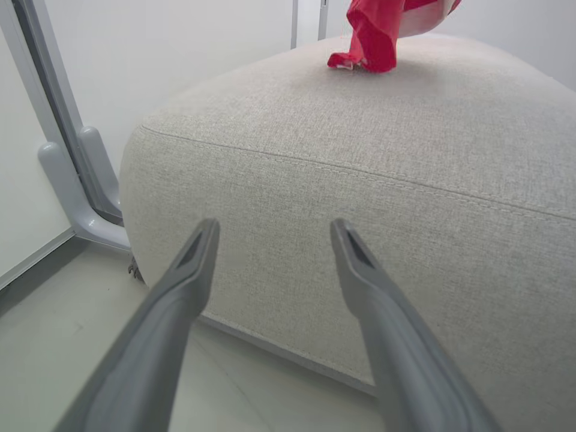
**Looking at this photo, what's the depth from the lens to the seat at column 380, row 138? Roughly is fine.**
Around 0.23 m.

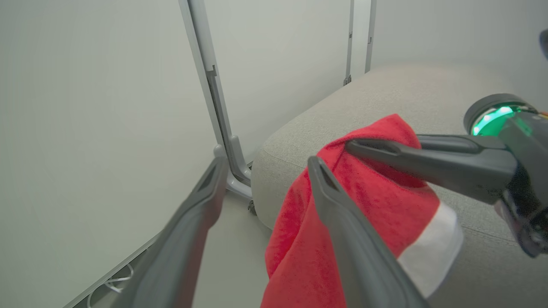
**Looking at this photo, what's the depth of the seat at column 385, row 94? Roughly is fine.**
Around 0.61 m.

